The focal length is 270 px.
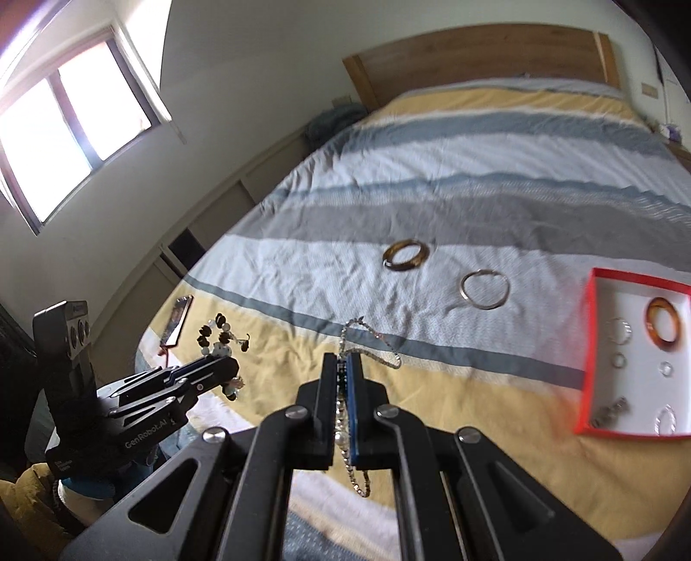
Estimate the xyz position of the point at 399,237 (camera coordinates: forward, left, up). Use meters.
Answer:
(0.474, -0.105, 0.097)

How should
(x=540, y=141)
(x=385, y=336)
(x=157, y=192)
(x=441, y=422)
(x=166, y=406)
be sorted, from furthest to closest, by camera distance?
(x=157, y=192)
(x=540, y=141)
(x=385, y=336)
(x=441, y=422)
(x=166, y=406)

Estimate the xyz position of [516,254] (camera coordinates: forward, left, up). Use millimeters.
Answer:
(329, -258, 53)

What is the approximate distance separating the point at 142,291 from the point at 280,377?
116.9 cm

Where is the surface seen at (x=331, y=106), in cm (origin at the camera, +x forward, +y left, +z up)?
(170.6, 8.5, 143.7)

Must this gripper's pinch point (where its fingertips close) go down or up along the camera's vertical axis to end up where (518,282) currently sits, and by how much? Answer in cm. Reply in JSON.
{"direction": "up", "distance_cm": 4.7}

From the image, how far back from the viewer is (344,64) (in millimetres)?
1342

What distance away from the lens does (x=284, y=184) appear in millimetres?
912

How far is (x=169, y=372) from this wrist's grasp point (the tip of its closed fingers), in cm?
15.8

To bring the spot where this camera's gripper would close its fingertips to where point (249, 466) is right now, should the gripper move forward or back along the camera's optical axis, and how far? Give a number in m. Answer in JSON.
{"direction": "back", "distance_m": 0.075}

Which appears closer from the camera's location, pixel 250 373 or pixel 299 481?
pixel 299 481

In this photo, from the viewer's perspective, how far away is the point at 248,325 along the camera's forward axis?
0.463 meters

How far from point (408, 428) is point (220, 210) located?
1583 mm

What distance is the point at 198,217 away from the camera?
4.174 feet

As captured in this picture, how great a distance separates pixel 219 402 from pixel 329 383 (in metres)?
0.370

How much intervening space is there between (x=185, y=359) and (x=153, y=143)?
120.0 cm

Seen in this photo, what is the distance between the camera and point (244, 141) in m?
1.387

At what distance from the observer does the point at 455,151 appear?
642 mm

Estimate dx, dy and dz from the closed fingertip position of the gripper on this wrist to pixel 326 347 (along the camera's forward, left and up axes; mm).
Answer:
(242, 23, -44)

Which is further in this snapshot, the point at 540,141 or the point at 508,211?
the point at 540,141

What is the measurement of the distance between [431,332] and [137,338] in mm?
1411

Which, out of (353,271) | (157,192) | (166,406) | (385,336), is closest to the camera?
(166,406)

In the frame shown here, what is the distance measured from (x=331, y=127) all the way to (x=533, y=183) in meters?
1.562

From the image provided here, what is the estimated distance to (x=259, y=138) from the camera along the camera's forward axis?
146.6 centimetres

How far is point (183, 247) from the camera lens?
123.4cm

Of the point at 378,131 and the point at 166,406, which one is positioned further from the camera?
the point at 378,131

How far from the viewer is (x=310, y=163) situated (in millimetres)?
993
